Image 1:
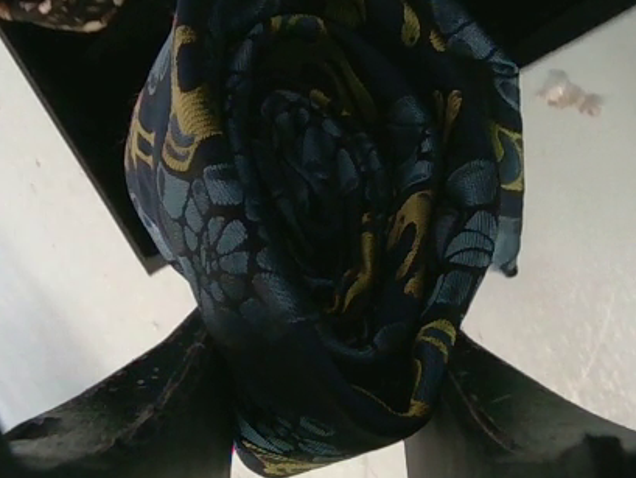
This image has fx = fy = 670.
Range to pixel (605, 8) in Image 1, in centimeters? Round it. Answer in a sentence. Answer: The camera sees pixel (605, 8) in Image 1 at a depth of 17cm.
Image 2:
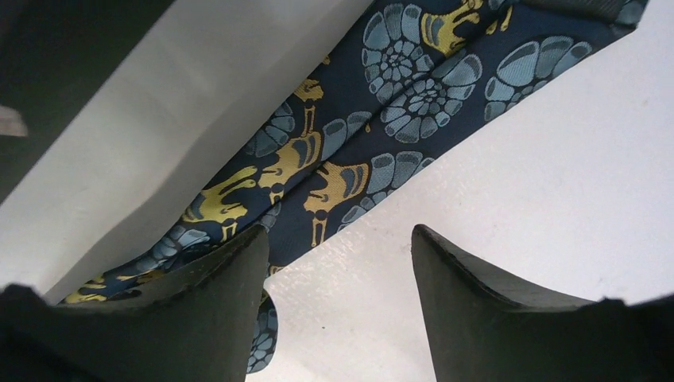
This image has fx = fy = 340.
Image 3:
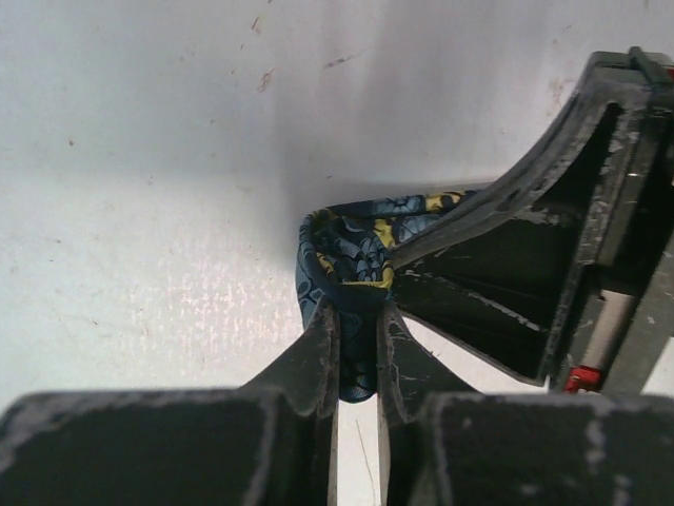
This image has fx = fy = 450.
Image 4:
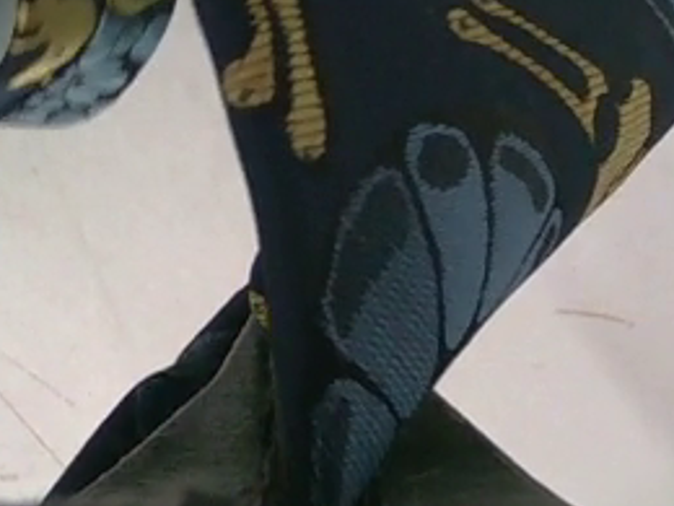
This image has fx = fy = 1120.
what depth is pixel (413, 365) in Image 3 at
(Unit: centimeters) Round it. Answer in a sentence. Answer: Seen from the camera, pixel (413, 365) in Image 3 lies at a depth of 9cm.
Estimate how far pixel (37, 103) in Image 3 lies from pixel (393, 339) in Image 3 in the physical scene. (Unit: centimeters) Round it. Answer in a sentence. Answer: The estimated distance from pixel (37, 103) in Image 3 to pixel (393, 339) in Image 3 is 15cm.
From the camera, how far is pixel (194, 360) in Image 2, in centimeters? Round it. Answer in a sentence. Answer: Pixel (194, 360) in Image 2 lies at roughly 8cm from the camera.
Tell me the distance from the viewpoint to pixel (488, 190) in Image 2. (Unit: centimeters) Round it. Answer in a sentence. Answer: Pixel (488, 190) in Image 2 is at a depth of 18cm.
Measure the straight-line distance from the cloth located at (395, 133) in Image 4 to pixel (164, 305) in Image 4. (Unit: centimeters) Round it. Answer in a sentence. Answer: The straight-line distance between the cloth located at (395, 133) in Image 4 and pixel (164, 305) in Image 4 is 18cm.
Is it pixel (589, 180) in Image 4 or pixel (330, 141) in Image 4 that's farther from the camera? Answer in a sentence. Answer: Seen from the camera, of pixel (589, 180) in Image 4 and pixel (330, 141) in Image 4 the further one is pixel (589, 180) in Image 4.
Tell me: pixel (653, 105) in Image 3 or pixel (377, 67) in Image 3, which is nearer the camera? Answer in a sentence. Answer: The nearer to the camera, of pixel (653, 105) in Image 3 and pixel (377, 67) in Image 3, is pixel (653, 105) in Image 3.
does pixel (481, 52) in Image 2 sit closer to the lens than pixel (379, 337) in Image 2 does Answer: yes
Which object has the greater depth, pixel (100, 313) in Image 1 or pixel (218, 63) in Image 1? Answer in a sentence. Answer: Comparing pixel (218, 63) in Image 1 and pixel (100, 313) in Image 1, the more distant object is pixel (100, 313) in Image 1.
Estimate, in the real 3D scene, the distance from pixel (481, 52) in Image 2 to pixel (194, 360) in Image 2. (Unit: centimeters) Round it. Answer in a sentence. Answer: Between pixel (481, 52) in Image 2 and pixel (194, 360) in Image 2, the distance is 14cm.
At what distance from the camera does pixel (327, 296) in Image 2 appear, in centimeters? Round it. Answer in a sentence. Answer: Seen from the camera, pixel (327, 296) in Image 2 lies at a depth of 21cm.
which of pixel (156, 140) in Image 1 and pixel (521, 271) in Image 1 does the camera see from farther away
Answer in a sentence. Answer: Measured from the camera, the farther of pixel (156, 140) in Image 1 and pixel (521, 271) in Image 1 is pixel (521, 271) in Image 1.
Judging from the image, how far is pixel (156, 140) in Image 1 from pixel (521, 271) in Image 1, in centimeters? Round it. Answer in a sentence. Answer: Taking depth into account, pixel (156, 140) in Image 1 and pixel (521, 271) in Image 1 are 18cm apart.
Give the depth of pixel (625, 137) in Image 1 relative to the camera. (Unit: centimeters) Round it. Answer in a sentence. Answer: The image puts pixel (625, 137) in Image 1 at a depth of 20cm.
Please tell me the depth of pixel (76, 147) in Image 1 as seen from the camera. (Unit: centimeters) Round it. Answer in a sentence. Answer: Relative to the camera, pixel (76, 147) in Image 1 sits at a depth of 26cm.
